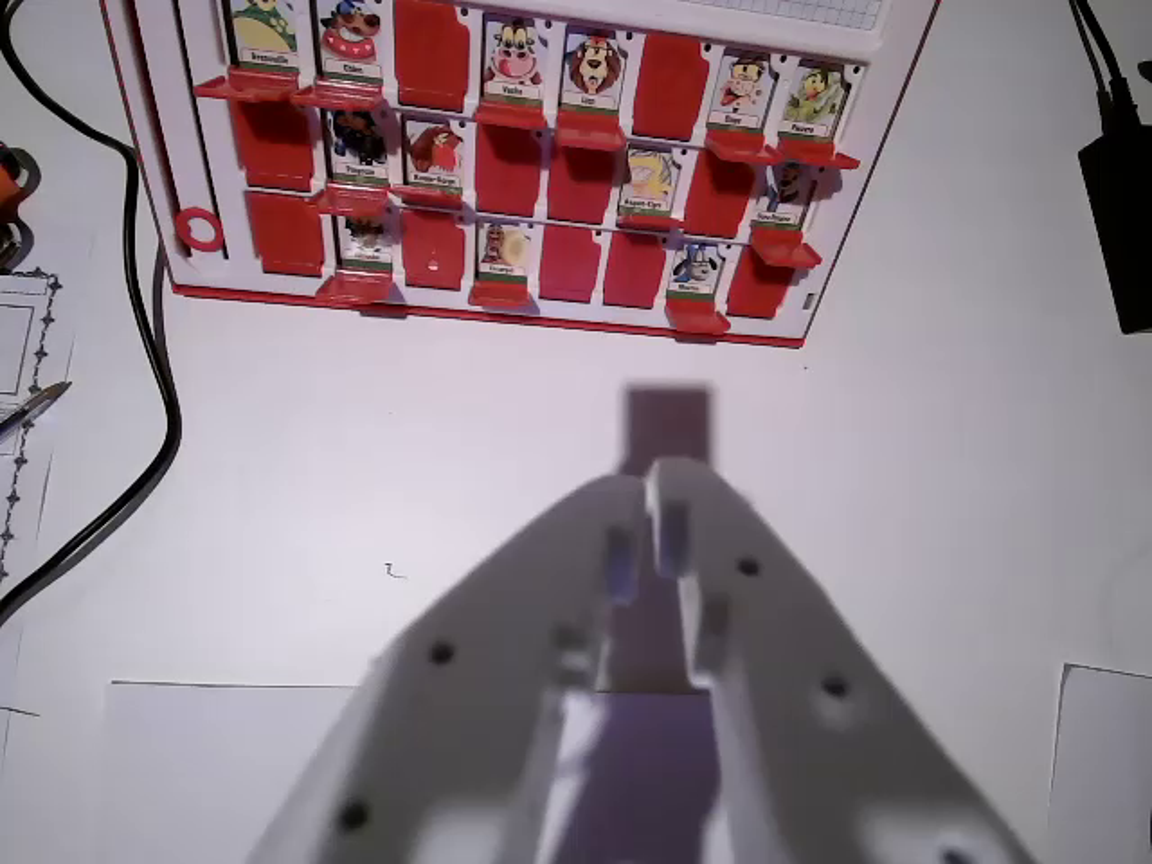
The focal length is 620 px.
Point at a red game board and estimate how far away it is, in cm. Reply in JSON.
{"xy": [522, 144], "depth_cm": 26.1}
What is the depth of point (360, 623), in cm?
28.5
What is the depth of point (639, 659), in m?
0.30
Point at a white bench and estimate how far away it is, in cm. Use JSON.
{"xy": [360, 504], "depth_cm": 29.4}
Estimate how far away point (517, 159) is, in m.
0.27
